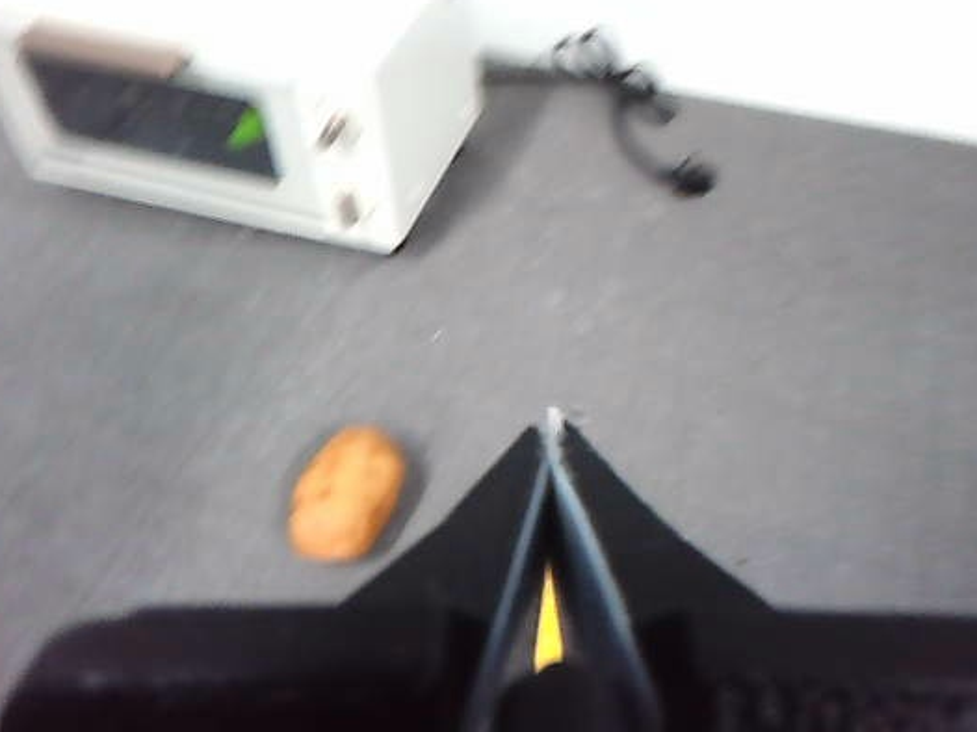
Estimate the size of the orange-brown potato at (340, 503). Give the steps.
True size ≈ 8.8 cm
Endpoints: (309, 556), (382, 434)
Size in the image = √((382 − 309)² + (556 − 434)²) = 142 px
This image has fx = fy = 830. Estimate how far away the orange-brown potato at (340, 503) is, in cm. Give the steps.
Distance from the camera = focal length × true size ÷ size in the image = 830 × 8.8 ÷ 142 = 51.4 cm
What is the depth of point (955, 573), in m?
0.556
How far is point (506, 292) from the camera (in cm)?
71.7
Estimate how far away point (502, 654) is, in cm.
8.6
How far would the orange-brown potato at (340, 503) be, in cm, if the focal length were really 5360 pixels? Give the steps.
Distance from the camera = focal length × true size ÷ size in the image = 5360 × 8.8 ÷ 142 = 332.2 cm
